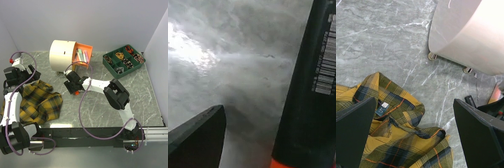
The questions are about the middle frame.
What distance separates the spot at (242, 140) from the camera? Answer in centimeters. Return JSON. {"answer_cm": 16.1}
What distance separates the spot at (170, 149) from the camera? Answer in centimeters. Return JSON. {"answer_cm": 10.0}
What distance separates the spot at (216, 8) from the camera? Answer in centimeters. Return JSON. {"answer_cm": 14.5}
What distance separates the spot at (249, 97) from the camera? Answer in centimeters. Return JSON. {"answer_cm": 15.5}
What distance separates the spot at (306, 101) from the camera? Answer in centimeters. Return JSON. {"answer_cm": 13.7}
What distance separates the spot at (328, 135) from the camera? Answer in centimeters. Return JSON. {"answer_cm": 14.0}
